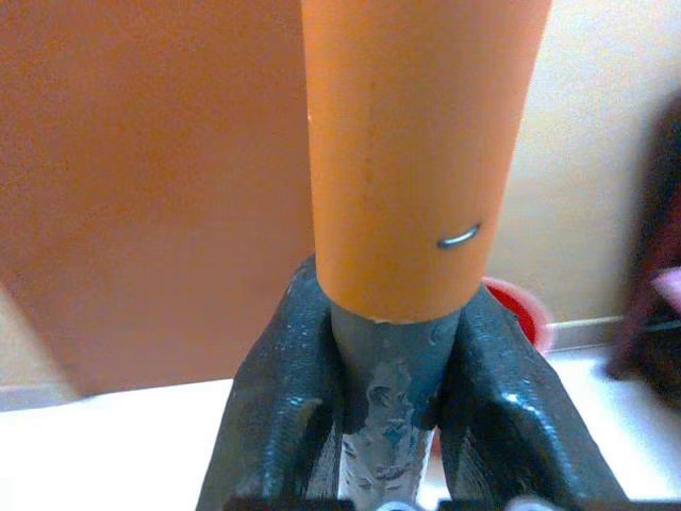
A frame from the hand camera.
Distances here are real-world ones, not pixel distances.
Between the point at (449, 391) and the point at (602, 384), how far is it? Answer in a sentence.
A straight line from the point at (602, 384) to the point at (449, 391) would be 1120 mm long.
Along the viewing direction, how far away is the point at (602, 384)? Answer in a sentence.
Seen from the camera, the point at (602, 384) lies at a depth of 993 mm.
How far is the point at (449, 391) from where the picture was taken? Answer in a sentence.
From the viewpoint of this photo, the point at (449, 391) is 70 mm away.
